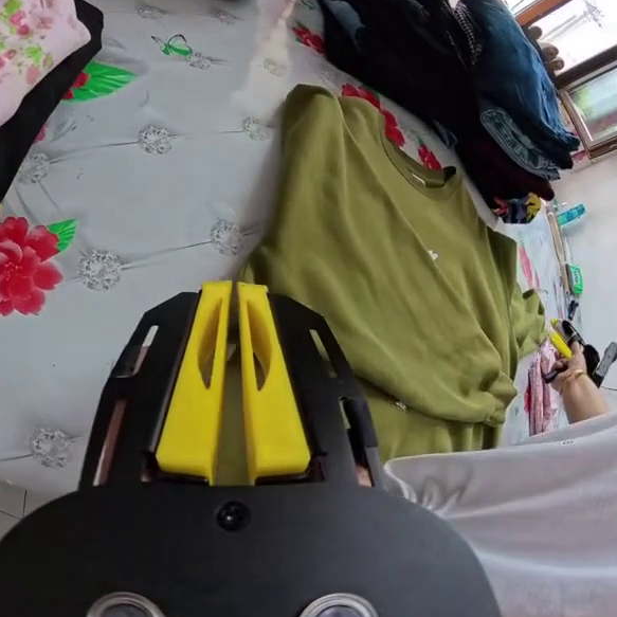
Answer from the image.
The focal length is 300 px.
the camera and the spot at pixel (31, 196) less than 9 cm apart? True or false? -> false
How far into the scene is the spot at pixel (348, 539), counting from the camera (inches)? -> It's 1.9 in away.
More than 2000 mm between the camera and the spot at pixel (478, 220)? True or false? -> false
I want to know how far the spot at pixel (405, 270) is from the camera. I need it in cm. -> It's roughly 43.1 cm from the lens.
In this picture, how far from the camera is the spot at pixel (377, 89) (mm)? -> Close to 528 mm.
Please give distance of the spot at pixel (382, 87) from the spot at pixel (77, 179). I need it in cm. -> Approximately 60.1 cm.
